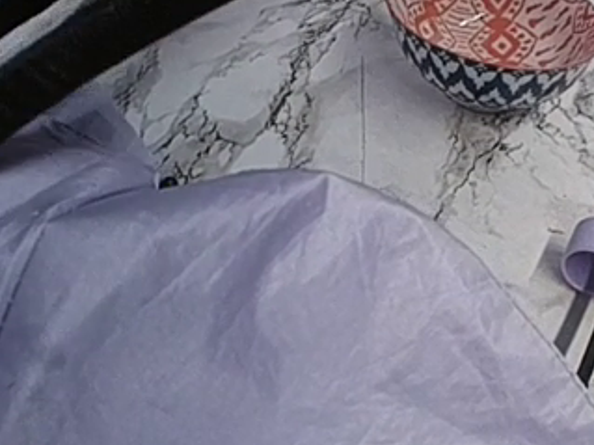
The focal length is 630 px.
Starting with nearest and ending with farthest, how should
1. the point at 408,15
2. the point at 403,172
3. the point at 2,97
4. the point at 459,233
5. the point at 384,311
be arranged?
the point at 2,97, the point at 384,311, the point at 459,233, the point at 403,172, the point at 408,15

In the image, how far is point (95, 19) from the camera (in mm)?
92

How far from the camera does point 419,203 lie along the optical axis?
11.59 inches

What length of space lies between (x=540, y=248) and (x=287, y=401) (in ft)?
0.664

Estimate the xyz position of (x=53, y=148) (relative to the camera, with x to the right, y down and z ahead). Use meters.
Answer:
(-0.046, -0.015, 0.112)

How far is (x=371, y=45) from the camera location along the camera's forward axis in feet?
1.245

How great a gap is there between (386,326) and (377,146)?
211mm

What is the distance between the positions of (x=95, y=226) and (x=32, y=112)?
0.022 metres

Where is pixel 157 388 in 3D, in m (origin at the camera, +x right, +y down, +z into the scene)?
(-0.024, 0.028, 0.102)

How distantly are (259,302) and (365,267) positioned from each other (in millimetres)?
23

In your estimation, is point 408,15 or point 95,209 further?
point 408,15

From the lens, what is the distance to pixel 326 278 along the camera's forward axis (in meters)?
0.119

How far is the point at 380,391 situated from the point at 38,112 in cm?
7.9

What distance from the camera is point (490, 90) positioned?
28.7cm

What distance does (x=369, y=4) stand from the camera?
0.411m

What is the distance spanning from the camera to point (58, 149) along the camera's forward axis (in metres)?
0.112

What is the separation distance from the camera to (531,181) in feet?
0.988

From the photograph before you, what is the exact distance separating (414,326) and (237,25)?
0.325m

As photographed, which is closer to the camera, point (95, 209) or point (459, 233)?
point (95, 209)

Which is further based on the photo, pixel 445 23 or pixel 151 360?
pixel 445 23

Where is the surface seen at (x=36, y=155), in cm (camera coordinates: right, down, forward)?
(-4.8, -1.3, 10.9)

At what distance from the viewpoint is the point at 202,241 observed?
110 millimetres

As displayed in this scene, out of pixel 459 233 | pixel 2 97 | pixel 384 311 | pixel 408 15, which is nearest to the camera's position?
pixel 2 97
